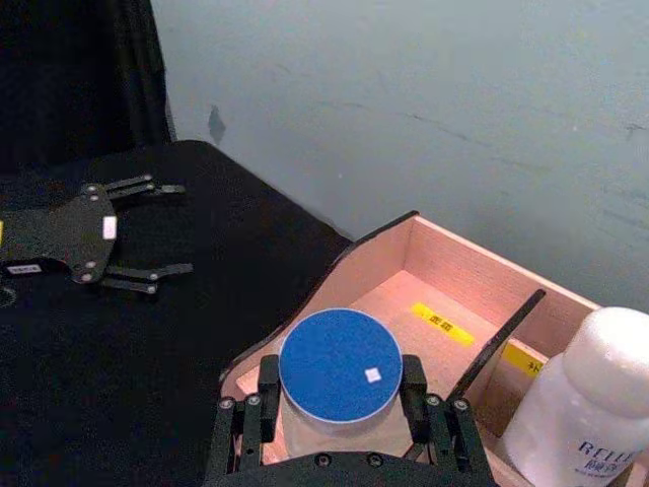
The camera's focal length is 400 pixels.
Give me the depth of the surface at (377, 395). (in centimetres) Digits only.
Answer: 14.1
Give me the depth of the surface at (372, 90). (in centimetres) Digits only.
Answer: 41.5
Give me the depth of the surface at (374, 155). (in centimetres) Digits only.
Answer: 44.8
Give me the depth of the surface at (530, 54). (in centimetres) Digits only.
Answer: 28.7
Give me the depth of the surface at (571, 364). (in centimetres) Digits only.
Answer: 15.9
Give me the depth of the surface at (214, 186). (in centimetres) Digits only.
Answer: 63.3
